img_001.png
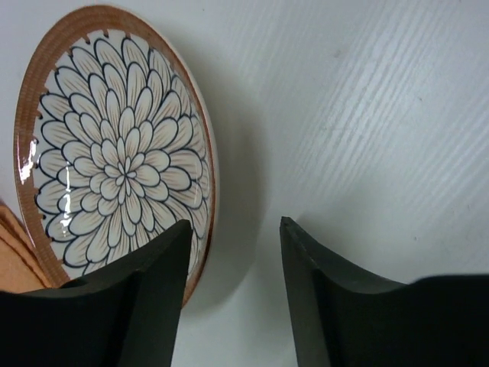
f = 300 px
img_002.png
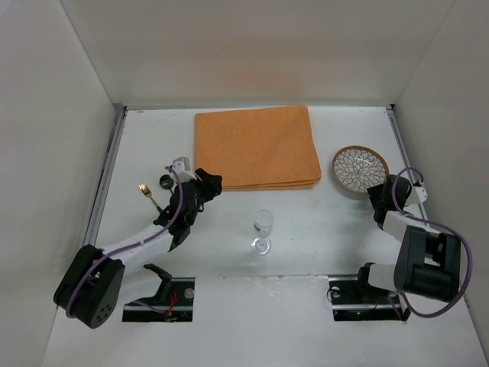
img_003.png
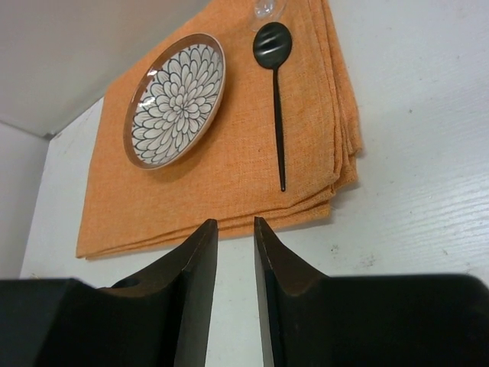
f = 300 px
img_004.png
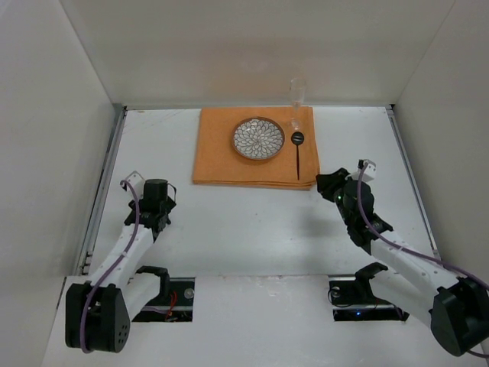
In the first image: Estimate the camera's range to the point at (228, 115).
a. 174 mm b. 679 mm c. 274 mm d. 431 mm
a
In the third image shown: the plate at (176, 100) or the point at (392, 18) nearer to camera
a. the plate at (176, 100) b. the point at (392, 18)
b
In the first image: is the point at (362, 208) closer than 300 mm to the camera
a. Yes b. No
a
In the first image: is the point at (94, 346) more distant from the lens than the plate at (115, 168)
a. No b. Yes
a
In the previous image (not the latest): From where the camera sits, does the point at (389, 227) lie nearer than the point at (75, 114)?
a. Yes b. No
a
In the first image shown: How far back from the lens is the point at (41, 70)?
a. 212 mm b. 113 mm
a
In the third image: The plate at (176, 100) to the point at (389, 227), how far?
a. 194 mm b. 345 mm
b
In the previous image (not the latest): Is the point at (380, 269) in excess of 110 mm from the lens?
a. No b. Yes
b
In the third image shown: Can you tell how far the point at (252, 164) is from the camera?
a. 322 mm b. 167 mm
a
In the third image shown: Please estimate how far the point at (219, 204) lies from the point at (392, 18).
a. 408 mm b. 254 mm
b
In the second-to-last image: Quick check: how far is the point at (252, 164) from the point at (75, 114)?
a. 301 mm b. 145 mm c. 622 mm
c
